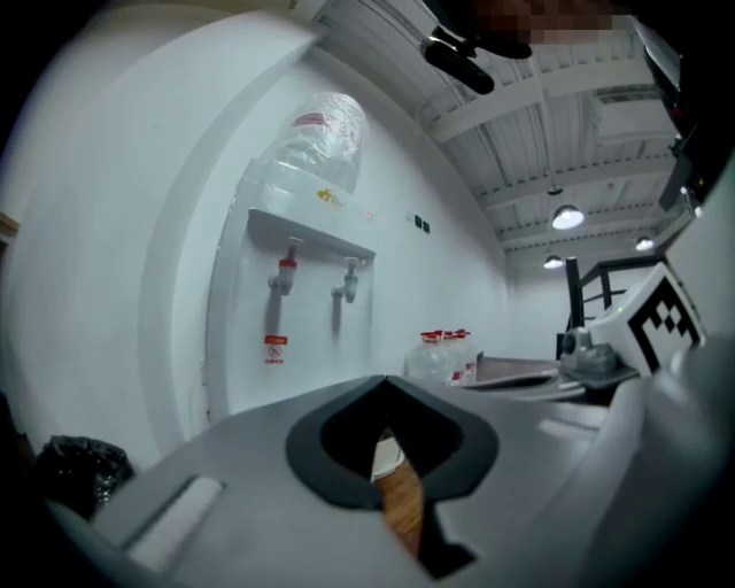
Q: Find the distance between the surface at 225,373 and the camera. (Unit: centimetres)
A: It's 15.9 cm away.
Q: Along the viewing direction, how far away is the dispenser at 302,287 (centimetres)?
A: Close to 26.9 cm.
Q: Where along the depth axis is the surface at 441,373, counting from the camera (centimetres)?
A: It's roughly 85.4 cm from the lens.
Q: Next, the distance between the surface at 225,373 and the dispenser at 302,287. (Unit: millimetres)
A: Roughly 165 mm in a straight line.
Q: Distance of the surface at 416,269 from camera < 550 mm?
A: No.
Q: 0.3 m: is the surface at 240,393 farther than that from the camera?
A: No.
